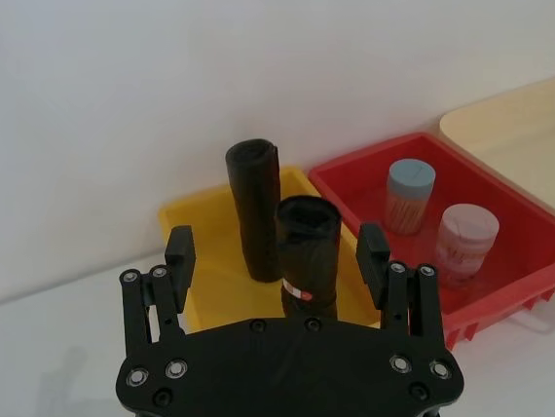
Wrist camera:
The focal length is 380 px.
the spot at (189,396) vs the spot at (208,264) closest:
The spot at (189,396).
the spot at (107,284) vs the spot at (492,379) closest:
The spot at (492,379).
the spot at (203,365) vs the spot at (71,279) closest:
The spot at (203,365).
distance the spot at (49,100) to the spot at (492,379):
46.7 centimetres.
the spot at (49,100) depth value:
32.1 centimetres.
dist the spot at (189,396) to the spot at (107,284):
39.1 centimetres.
the spot at (208,264) to the spot at (71,279) dist:
16.5 centimetres.
